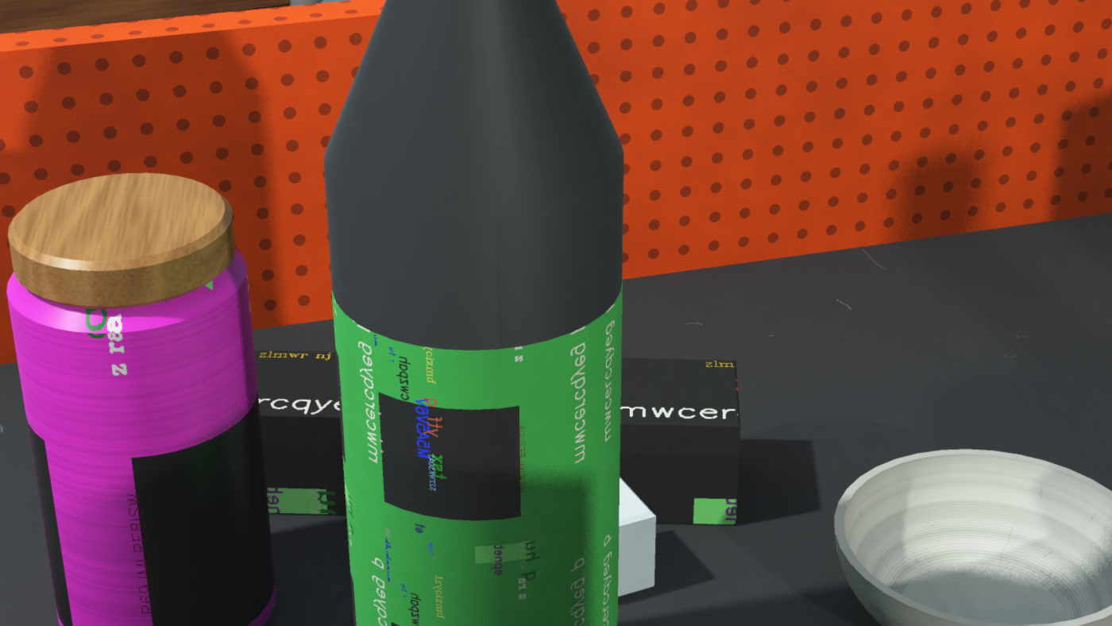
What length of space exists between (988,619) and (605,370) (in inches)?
7.50

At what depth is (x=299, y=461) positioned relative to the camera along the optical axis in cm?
65.7

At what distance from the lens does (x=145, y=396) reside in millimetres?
539

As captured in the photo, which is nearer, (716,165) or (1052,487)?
(1052,487)

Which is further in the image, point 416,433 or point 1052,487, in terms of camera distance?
point 1052,487

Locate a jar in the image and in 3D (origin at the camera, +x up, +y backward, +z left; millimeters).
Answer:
[142, 403], at (-26, -539, 117)

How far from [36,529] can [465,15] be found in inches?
12.02

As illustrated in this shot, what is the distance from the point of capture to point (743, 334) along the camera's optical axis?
2.568 ft

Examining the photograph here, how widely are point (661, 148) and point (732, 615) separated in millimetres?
251

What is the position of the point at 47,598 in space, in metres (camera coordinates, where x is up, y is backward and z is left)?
(-0.094, -0.626, 0.168)

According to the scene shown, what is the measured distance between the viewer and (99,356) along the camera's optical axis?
531 millimetres

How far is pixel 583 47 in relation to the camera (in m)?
0.771

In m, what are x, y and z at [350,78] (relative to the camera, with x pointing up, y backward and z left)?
(0.093, -0.749, 0.081)

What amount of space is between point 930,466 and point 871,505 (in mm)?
26

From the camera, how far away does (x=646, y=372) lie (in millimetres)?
672

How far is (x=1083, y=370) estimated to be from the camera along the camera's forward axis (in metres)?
0.756

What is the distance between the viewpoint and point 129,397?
538 mm

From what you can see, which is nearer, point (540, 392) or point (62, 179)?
point (540, 392)
